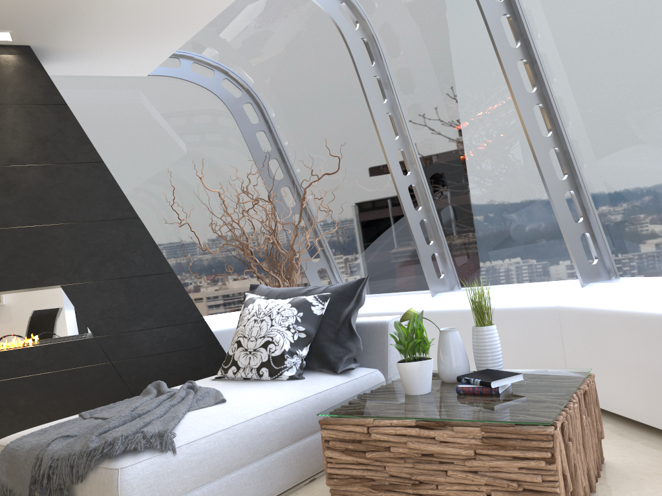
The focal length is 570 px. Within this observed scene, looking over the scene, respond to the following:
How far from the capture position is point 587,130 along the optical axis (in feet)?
11.4

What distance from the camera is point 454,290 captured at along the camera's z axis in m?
4.70

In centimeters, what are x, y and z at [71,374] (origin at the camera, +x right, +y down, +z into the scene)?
(-183, 90, 404)

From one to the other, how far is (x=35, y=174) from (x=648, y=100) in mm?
3896

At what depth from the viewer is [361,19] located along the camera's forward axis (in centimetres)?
439

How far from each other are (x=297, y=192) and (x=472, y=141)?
2.07 m

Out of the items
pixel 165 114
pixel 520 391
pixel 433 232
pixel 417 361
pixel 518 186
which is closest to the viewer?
pixel 520 391

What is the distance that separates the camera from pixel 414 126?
451cm

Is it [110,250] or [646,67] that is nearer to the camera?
[646,67]

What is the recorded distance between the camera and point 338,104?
4974mm

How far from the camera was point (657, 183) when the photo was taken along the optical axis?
3.12 m

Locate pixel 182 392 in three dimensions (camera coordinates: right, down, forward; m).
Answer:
(-0.73, 0.71, 2.81)

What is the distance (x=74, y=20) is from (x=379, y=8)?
2.14m

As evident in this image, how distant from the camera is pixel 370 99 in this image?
4.38 meters

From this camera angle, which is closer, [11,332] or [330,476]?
[330,476]

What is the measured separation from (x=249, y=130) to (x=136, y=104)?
3.51 feet

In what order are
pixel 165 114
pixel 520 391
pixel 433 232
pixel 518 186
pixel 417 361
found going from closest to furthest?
pixel 520 391
pixel 417 361
pixel 518 186
pixel 433 232
pixel 165 114

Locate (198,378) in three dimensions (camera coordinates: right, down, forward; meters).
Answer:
(-1.01, 0.99, 4.36)

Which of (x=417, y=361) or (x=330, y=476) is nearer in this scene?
(x=330, y=476)

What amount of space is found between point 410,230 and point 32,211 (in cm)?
278

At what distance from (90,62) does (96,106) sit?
2.10ft

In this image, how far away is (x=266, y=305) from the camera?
3.45m

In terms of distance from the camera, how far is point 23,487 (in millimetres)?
2307
